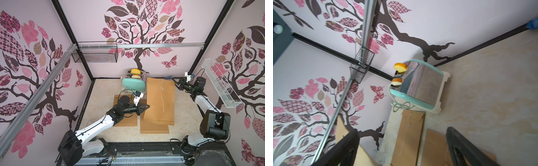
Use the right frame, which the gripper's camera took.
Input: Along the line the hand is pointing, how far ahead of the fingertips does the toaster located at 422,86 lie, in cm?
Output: 26.2 centimetres
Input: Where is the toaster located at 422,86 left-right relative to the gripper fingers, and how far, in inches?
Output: right by 3.1 inches
